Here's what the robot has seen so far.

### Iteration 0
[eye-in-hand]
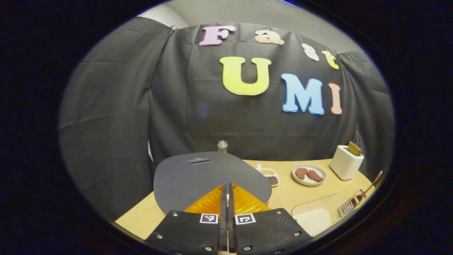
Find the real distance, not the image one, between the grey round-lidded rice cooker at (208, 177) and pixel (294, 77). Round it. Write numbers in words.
eighty-seven centimetres
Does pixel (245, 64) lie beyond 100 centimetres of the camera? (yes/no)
no
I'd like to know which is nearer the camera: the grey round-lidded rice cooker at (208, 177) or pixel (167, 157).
the grey round-lidded rice cooker at (208, 177)

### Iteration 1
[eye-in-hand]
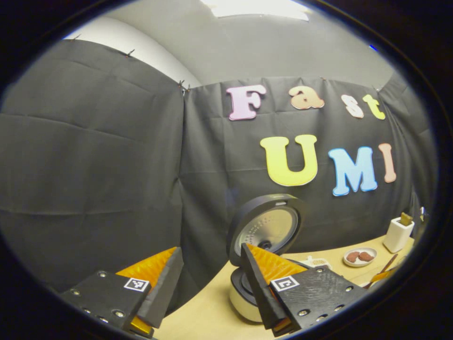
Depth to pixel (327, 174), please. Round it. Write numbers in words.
seventy-seven centimetres
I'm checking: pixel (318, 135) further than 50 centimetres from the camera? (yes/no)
yes

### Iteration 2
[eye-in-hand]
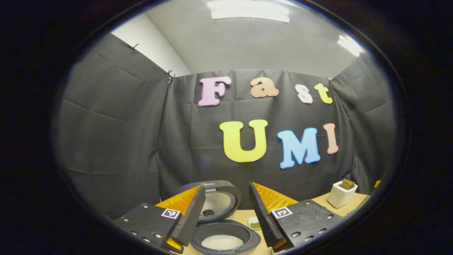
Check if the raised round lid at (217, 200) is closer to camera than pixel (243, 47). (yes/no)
yes
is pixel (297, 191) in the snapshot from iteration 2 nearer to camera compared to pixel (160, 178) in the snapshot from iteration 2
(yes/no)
yes
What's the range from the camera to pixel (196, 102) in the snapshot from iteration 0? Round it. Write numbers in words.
seventy centimetres
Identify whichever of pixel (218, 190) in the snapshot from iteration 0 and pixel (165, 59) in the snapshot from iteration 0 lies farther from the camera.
pixel (165, 59) in the snapshot from iteration 0
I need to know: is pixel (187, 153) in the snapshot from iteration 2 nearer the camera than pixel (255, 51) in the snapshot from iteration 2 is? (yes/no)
yes
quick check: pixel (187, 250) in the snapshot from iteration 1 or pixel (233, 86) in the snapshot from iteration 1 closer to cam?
pixel (187, 250) in the snapshot from iteration 1
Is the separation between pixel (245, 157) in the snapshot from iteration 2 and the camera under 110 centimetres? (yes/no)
yes
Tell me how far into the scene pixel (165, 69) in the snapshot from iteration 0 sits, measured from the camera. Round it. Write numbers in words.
sixty-five centimetres
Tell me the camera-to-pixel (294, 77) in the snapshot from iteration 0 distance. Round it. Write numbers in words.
sixty-four centimetres
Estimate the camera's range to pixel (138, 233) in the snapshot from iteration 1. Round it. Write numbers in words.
fifty-eight centimetres
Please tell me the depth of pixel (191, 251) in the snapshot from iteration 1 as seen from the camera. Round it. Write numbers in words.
eighty-eight centimetres
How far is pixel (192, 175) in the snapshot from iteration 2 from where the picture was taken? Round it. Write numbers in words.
seventy-four centimetres
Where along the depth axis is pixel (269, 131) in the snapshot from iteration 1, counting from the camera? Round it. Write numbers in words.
ninety-one centimetres
